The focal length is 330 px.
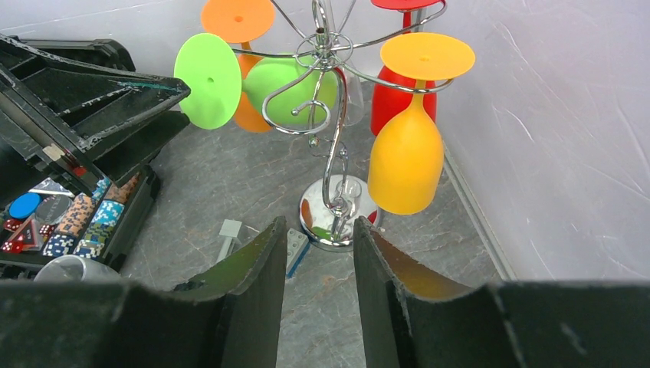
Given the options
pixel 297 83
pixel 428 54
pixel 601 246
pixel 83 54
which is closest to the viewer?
pixel 428 54

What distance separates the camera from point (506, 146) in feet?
1.61

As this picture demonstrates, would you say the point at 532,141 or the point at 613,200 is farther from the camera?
the point at 532,141

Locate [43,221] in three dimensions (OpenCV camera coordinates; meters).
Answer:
(-0.472, 0.062, 0.552)

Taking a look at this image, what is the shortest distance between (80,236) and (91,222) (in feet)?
0.10

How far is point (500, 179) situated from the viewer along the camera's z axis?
51.7 centimetres

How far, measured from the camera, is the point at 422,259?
1.721ft

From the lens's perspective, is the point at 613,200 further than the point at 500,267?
No

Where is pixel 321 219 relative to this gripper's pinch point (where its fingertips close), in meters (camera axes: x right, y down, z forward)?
(-0.002, 0.041, 0.407)

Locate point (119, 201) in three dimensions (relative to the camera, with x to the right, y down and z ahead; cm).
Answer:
(-34.7, 2.7, 56.0)

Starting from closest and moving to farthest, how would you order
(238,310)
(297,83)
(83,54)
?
(238,310) → (297,83) → (83,54)

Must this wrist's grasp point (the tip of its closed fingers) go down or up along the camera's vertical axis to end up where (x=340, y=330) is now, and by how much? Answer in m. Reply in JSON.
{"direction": "down", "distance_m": 0.192}

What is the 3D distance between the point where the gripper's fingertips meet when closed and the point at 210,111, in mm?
171

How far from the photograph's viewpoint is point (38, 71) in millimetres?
196

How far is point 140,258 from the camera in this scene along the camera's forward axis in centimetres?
56.4

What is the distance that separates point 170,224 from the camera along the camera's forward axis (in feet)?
1.96

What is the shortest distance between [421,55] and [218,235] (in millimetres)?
448

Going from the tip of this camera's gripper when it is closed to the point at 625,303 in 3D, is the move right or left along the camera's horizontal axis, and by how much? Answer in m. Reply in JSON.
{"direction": "right", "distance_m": 0.032}

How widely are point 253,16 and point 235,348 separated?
0.35 m

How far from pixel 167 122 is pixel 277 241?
213mm

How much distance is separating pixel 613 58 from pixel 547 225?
0.706 ft

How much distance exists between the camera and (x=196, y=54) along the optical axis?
271 millimetres

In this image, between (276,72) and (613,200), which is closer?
(276,72)

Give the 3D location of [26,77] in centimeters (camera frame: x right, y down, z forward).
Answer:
(-17.4, -6.3, 19.2)

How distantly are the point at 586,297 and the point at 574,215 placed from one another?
444 millimetres

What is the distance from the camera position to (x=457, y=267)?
0.51 meters

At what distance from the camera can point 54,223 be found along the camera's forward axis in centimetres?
55.0
